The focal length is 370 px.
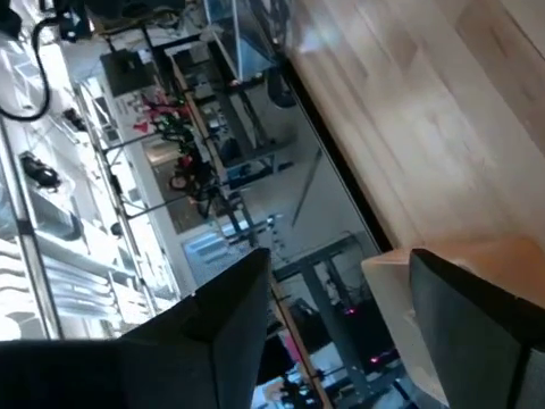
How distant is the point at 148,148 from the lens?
4120 millimetres

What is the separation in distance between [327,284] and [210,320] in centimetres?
330.7

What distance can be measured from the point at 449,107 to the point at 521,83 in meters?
0.08

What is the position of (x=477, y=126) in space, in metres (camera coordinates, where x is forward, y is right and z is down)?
(0.297, 0.174, -0.066)

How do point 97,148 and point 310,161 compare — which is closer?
point 310,161

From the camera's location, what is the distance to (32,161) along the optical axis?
3.79m

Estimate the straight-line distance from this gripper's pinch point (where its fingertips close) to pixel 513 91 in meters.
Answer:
0.24

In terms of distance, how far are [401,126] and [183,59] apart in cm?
383.8

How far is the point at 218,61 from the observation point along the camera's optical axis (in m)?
3.47

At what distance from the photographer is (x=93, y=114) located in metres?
4.19

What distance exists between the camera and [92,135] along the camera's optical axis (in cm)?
417.5

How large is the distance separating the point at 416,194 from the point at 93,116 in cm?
441.3

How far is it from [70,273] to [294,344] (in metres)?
2.38

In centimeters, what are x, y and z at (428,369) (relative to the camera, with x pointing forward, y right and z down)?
(44.2, 19.6, 20.8)

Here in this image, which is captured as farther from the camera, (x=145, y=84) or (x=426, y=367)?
(x=145, y=84)

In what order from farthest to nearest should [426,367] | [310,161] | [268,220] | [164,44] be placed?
[268,220] > [164,44] > [310,161] > [426,367]

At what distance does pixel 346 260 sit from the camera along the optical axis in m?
3.28

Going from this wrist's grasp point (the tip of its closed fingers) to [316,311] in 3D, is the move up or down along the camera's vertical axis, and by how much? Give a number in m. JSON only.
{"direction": "down", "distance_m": 0.878}

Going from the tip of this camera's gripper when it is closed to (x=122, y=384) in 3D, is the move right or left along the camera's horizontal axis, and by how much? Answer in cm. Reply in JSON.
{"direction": "left", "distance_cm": 3.5}

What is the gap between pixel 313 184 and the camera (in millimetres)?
3406

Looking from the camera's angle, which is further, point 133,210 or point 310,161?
point 133,210

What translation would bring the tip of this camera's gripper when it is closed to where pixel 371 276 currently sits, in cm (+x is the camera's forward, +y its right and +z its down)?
(38.5, 11.6, 7.9)

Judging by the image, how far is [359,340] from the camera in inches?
113.64

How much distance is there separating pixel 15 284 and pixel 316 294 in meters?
2.41

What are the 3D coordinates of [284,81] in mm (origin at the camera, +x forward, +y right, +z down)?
(667, 23, -222)

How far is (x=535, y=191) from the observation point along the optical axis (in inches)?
10.39

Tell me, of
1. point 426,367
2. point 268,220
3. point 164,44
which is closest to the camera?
point 426,367
